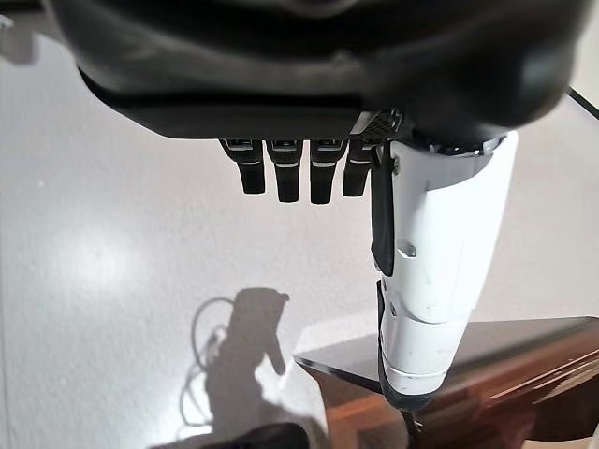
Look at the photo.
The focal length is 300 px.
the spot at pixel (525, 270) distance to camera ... 31.0 inches
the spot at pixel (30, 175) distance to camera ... 24.7 inches
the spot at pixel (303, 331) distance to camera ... 23.4 inches
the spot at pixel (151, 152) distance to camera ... 28.0 inches
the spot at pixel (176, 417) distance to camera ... 19.1 inches
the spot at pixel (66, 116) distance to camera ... 28.0 inches
